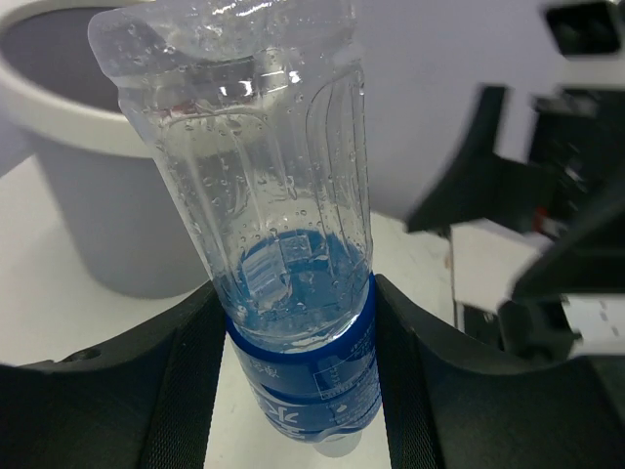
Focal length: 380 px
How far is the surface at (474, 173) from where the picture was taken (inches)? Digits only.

10.5

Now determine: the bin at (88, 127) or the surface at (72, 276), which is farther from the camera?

surface at (72, 276)

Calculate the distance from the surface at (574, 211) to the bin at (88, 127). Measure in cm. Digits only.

34.2

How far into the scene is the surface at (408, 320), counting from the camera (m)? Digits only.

0.096

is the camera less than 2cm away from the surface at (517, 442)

no

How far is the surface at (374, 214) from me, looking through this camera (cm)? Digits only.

71.6

